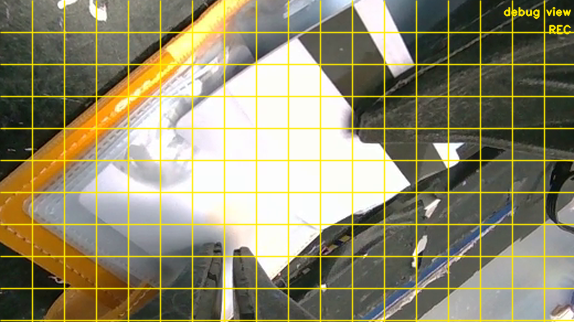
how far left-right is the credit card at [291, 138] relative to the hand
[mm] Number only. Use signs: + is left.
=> -19
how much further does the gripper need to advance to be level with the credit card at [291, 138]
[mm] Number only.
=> 15
